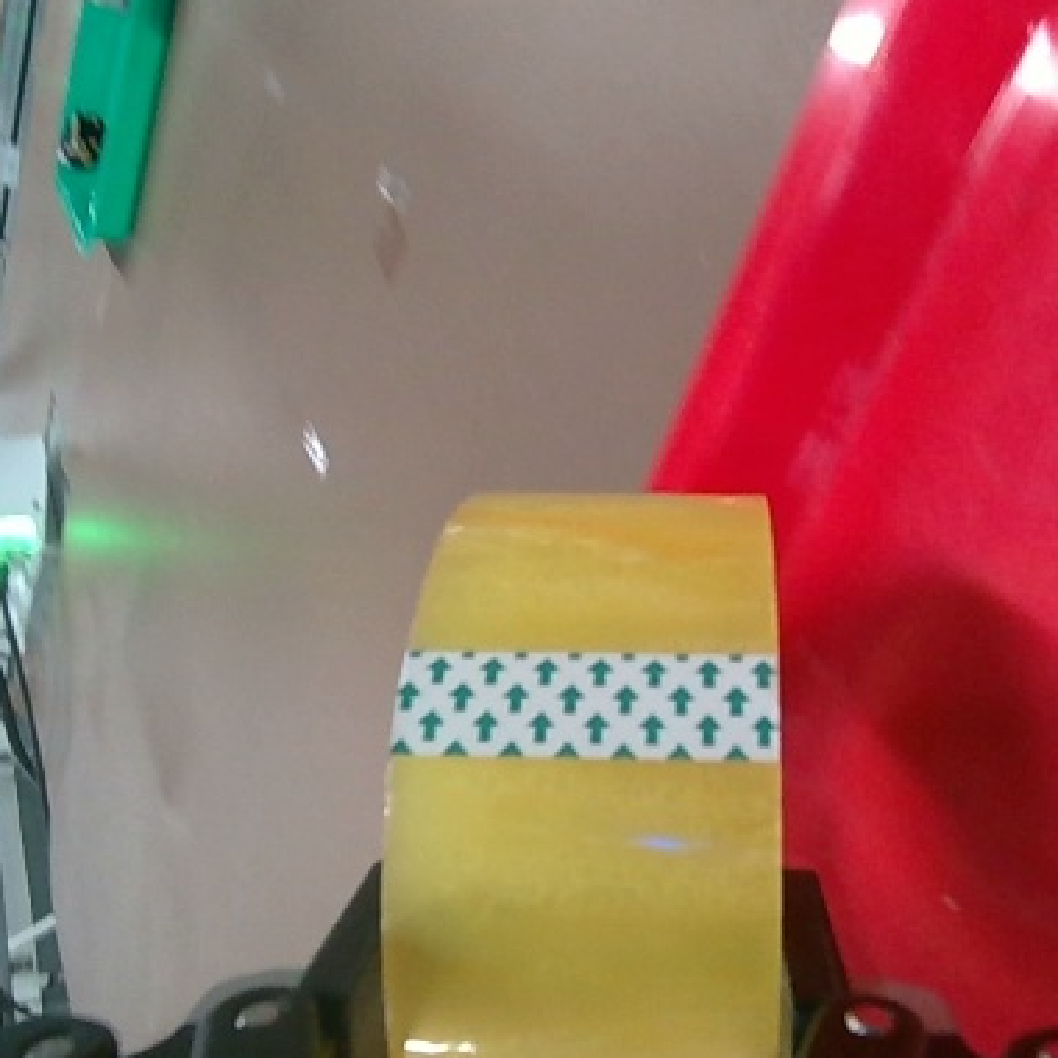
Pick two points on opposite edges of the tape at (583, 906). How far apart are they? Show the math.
Real size ≈ 4.6 cm
Opposite edges: (388, 842), (778, 842)
Size in pixels = 778 − 388 = 390 px
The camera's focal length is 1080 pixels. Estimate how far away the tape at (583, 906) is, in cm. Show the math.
Depth = focal length × real size ÷ size in pixels = 1080 × 4.6 ÷ 390 = 12.7 cm
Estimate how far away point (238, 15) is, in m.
0.685
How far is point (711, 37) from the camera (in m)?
0.296
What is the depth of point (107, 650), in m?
0.853
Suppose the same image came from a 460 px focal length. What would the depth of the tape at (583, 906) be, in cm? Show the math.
Depth = focal length × real size ÷ size in pixels = 460 × 4.6 ÷ 390 = 5.4 cm
